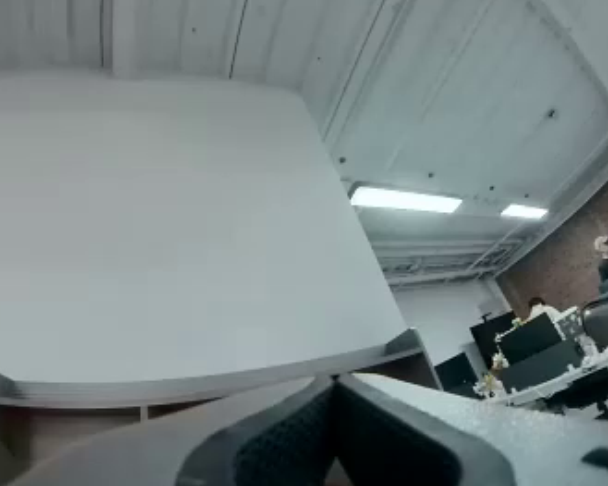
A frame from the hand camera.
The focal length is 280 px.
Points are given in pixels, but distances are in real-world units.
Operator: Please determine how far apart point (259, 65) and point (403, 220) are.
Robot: 2.346 m.
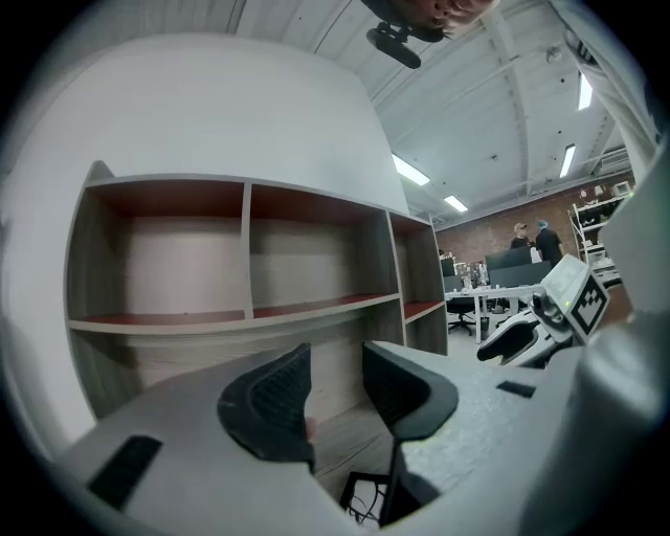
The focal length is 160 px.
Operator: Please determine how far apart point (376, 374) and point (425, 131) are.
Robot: 2.681 m.
